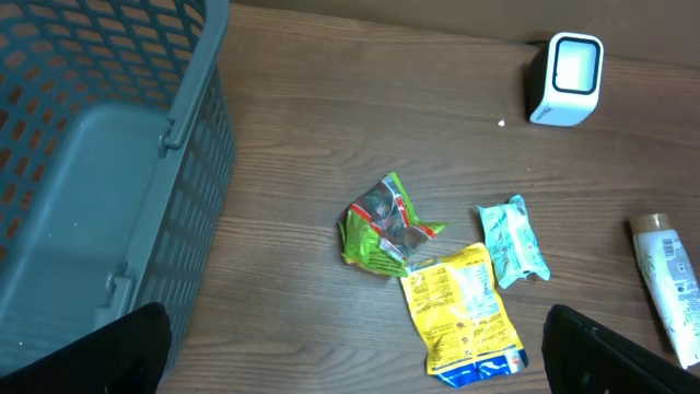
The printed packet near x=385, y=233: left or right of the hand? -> right
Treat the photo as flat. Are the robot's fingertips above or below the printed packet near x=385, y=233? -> below
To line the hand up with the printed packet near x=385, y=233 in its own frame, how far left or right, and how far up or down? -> right: 0.044 m; down: 0.178 m
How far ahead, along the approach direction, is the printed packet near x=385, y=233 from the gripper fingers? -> ~0.333 m
